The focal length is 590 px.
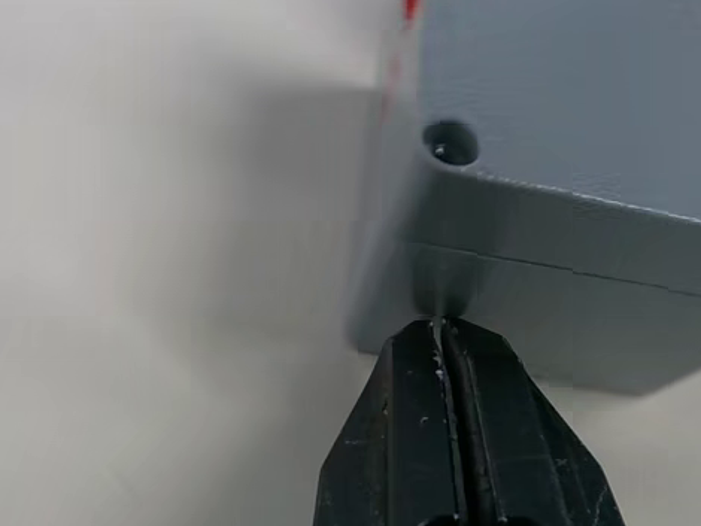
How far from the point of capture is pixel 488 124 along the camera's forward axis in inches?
2.91

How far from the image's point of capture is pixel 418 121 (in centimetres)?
7.2

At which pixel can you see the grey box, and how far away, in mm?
(622, 325), 93 mm

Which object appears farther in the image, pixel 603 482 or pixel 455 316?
pixel 455 316

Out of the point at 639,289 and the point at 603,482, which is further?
the point at 639,289

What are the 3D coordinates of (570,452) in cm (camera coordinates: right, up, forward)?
(2.4, -2.1, 6.3)

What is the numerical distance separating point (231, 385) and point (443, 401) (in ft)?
0.172

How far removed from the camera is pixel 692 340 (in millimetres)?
93

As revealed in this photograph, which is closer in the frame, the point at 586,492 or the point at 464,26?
the point at 586,492

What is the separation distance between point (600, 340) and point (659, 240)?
28 mm

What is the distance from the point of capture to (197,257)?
0.124 metres

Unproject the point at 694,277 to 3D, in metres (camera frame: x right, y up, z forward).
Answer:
(0.049, -0.002, 0.080)

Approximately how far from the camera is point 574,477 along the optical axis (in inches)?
2.36

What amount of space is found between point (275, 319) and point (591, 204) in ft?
0.220

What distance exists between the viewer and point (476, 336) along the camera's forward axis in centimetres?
8.3

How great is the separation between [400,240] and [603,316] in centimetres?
3.7

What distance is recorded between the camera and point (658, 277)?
8.1 centimetres

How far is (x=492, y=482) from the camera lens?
59 mm

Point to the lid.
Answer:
(606, 69)
